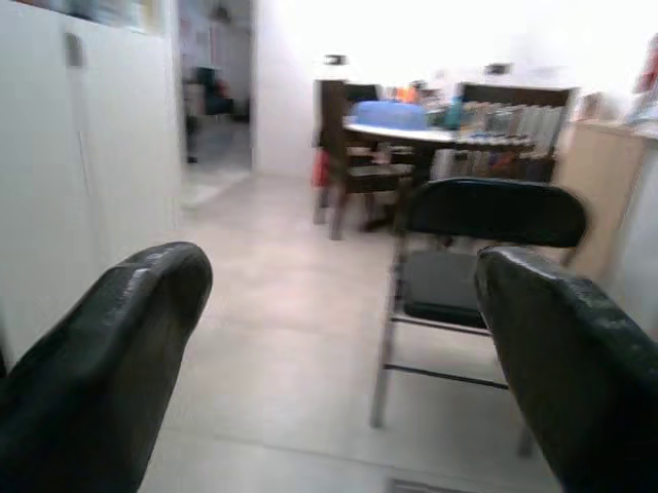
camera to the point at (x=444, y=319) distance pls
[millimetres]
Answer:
965 mm
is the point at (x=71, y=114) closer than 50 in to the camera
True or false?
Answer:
true
